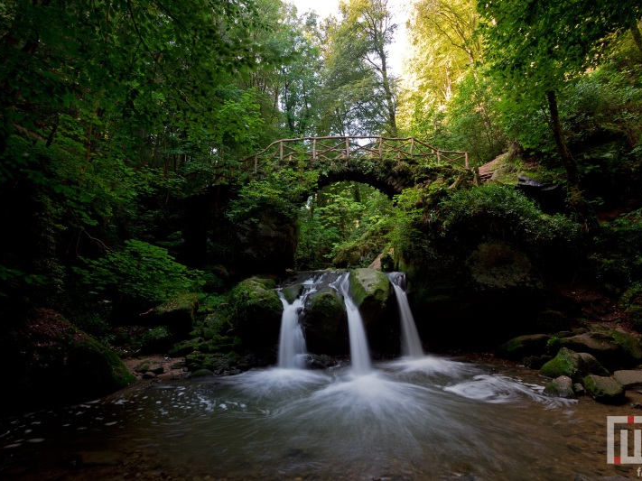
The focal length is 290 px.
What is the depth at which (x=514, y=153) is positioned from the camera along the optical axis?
10.1 meters

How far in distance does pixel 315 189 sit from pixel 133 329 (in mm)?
7841

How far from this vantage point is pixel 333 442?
133 inches

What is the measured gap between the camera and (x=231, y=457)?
3049 millimetres

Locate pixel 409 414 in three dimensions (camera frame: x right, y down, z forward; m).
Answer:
(1.31, 2.56, 4.17)

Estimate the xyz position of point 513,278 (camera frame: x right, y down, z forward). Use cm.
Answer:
(457, 89, 657)

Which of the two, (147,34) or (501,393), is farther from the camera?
(501,393)

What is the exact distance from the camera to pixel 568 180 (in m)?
7.29

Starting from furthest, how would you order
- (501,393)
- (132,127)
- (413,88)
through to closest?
(413,88)
(501,393)
(132,127)

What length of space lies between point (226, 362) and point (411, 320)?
4670mm

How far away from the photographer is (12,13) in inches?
155

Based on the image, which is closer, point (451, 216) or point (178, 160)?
point (451, 216)

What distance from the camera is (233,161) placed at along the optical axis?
11188 mm

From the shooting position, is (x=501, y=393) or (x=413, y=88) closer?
(x=501, y=393)

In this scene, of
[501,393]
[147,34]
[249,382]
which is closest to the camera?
[147,34]

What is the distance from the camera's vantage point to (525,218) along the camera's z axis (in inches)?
268

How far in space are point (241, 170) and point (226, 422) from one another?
31.9 ft

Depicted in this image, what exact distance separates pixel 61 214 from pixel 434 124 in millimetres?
15247

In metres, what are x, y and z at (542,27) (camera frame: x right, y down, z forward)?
(3.26, -3.14, 4.06)

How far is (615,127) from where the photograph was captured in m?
8.11

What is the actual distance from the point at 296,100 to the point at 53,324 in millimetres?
17125

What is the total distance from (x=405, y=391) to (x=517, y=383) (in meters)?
1.92

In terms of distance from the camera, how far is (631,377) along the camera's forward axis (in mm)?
4153
